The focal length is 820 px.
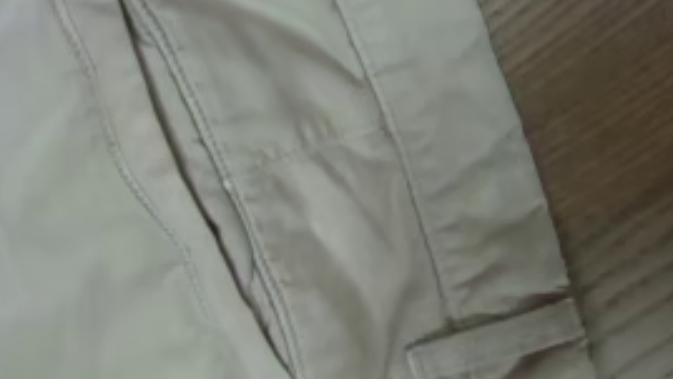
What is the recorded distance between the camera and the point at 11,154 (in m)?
0.270

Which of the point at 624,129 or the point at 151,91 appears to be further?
the point at 151,91

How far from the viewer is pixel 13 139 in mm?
270

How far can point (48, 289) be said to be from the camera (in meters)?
0.272

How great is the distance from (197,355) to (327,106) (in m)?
0.090

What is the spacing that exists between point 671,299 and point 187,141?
0.532 feet

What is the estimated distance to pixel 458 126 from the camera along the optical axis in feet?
0.839

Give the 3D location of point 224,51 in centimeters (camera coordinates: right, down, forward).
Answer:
(-3.6, -4.4, 26.7)

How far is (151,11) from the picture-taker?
268 millimetres

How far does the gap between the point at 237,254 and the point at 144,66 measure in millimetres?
70

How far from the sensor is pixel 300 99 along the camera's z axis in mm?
265

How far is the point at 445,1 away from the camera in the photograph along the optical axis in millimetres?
250

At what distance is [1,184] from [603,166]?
0.638ft

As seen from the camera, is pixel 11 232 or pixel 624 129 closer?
pixel 624 129

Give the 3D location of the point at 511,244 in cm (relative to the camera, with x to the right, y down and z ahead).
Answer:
(5.4, 1.8, 25.3)

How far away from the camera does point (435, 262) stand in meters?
0.257

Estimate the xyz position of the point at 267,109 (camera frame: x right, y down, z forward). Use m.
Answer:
(-0.022, -0.025, 0.267)

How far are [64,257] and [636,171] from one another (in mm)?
184

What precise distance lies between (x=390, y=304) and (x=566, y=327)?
5.5 cm

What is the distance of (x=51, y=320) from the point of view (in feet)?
0.899
